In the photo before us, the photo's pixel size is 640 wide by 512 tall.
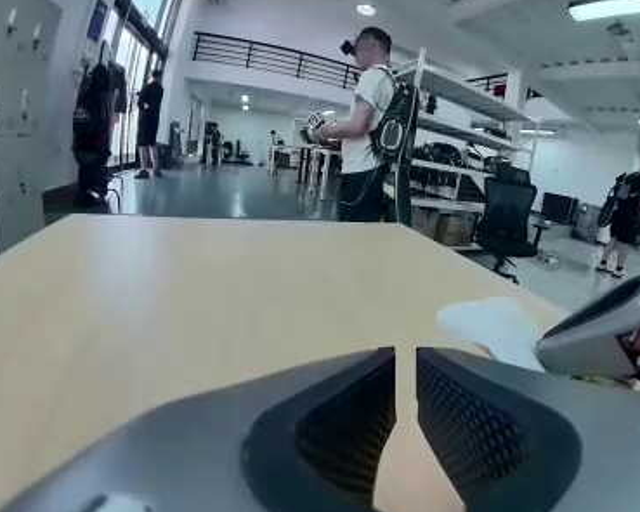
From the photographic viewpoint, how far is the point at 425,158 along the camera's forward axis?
7.451ft

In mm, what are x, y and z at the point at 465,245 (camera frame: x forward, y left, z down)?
(2454, -1509, -87)

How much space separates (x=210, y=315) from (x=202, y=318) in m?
0.012

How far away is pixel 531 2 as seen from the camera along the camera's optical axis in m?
1.218

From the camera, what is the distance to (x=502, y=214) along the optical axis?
6.074 feet

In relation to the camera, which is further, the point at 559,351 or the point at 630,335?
the point at 559,351

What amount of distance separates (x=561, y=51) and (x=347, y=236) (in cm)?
379.0

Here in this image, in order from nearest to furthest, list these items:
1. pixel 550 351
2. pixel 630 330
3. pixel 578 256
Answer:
pixel 630 330, pixel 550 351, pixel 578 256

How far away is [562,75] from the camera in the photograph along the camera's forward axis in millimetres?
2008

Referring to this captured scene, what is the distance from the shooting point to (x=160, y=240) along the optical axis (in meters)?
0.534

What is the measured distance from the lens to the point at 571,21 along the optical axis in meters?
1.157

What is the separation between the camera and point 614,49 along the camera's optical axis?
3.670 feet

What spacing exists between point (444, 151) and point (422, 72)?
846mm

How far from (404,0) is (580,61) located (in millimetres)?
2486

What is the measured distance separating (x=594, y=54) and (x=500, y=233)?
2752 mm

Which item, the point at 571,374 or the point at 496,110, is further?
the point at 496,110

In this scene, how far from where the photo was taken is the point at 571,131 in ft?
11.024

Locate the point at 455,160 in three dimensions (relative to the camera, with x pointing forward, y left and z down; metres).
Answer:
(2.226, -1.298, -0.949)

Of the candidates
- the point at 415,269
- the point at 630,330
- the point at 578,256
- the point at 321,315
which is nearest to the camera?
the point at 630,330

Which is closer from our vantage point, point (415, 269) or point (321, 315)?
point (321, 315)

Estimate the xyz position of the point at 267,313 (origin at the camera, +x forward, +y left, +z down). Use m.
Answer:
(0.341, 0.066, 0.071)

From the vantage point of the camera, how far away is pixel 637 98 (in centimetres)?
156.0

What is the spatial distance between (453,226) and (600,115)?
13.803 ft
